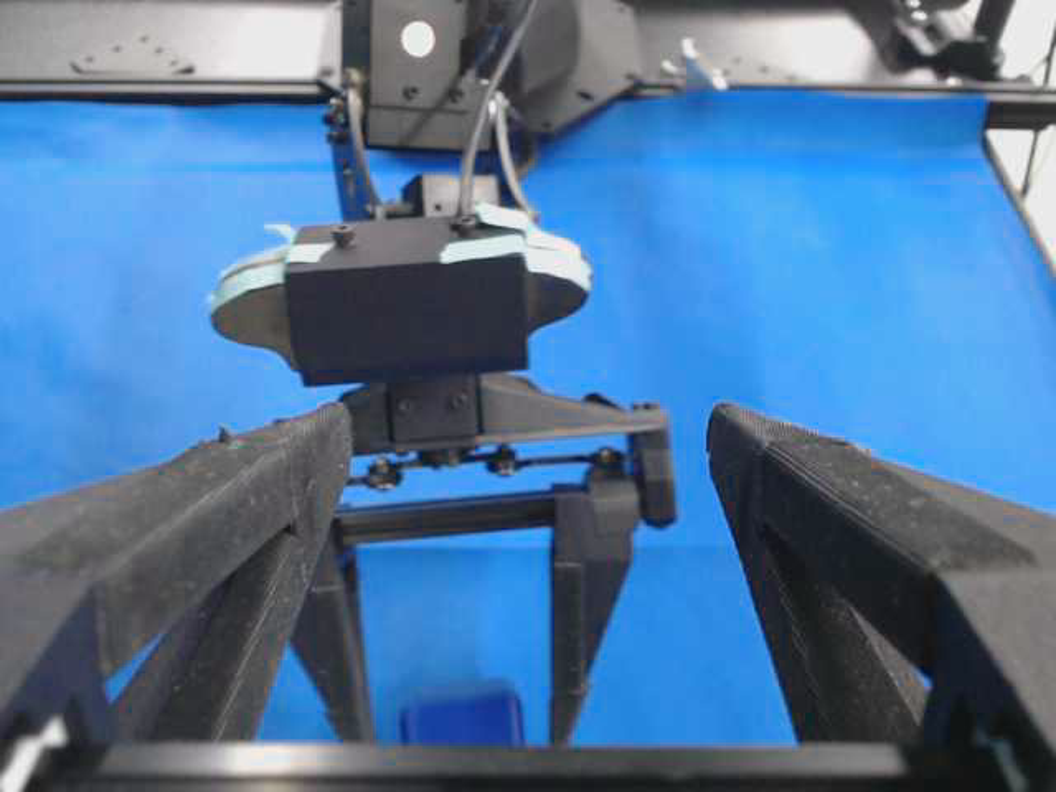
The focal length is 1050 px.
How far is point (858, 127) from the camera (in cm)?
63.3
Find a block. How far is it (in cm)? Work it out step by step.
Location: (462, 723)
Endpoints: (400, 714), (522, 714)
Size in the image = 522 - 400 = 122 px
Actual size ≈ 4.1 cm
Distance = focal length × actual size / size in the image = 1050 × 4.1 / 122 = 35.3 cm
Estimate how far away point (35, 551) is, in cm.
9.7
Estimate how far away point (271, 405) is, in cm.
49.7
